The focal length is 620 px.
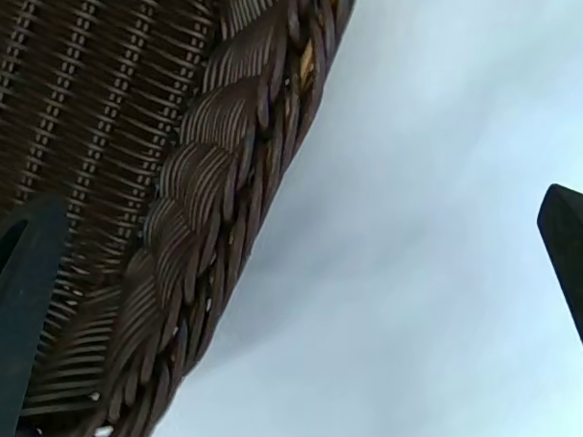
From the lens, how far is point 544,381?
0.901 ft

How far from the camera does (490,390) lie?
10.77 inches

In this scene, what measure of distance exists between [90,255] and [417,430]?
0.159 meters

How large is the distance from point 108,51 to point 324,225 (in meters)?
0.112

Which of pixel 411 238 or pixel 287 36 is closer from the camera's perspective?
pixel 287 36

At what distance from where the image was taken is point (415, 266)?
10.48 inches

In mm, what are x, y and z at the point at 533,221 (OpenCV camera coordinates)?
(100, 1, 267)

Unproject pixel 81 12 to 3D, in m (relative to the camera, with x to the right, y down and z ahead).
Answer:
(-0.083, -0.081, 0.241)

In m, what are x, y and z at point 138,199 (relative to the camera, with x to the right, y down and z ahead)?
(-0.063, -0.008, 0.249)

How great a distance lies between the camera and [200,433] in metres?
0.268

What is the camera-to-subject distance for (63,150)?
24.4 centimetres

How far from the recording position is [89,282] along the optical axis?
24.2cm

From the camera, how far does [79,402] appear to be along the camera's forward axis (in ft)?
0.532

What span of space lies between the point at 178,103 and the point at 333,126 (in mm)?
64

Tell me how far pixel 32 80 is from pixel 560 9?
0.699 feet

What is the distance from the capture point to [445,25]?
10.11 inches

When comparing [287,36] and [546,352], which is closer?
[287,36]

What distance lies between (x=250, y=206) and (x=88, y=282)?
4.20 inches

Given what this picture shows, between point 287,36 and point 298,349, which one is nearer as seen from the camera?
point 287,36

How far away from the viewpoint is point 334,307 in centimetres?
26.6

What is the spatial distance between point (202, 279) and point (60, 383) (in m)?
0.050
